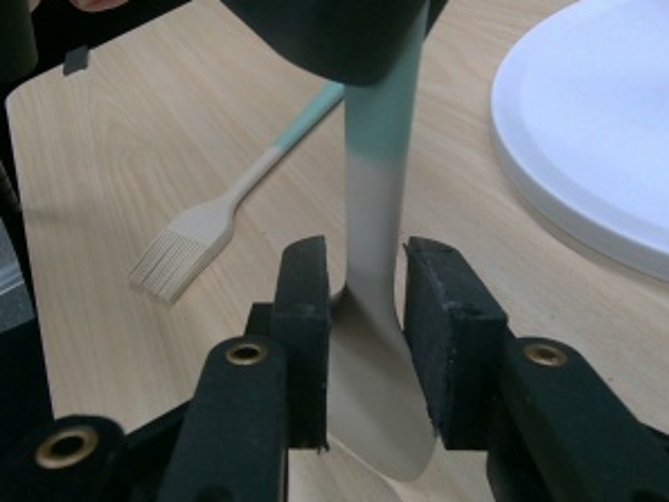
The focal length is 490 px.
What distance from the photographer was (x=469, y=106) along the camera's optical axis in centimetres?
24.7

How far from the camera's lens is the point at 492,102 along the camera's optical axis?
0.227 metres

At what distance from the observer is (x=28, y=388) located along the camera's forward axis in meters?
0.297

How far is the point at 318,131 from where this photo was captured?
0.865ft

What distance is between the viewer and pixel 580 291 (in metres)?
0.168

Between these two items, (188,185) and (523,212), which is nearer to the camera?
(523,212)

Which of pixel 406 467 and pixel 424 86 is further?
pixel 424 86

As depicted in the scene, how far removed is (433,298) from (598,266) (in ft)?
0.390

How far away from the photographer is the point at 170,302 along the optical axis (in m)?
0.207

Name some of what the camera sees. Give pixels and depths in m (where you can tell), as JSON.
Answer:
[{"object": "brush", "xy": [219, 214], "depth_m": 0.228}, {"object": "spatula", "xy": [377, 203]}]

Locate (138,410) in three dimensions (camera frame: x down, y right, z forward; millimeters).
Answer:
(58, -71, 177)

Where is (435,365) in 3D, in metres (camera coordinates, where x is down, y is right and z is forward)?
(0.019, 0.016, 0.080)

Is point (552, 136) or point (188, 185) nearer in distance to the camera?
point (552, 136)

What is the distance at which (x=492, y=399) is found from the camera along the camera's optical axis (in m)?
0.076

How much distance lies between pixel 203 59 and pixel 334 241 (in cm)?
22.5

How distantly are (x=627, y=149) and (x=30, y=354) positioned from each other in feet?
1.159

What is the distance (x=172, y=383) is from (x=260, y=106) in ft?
0.585

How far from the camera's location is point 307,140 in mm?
260
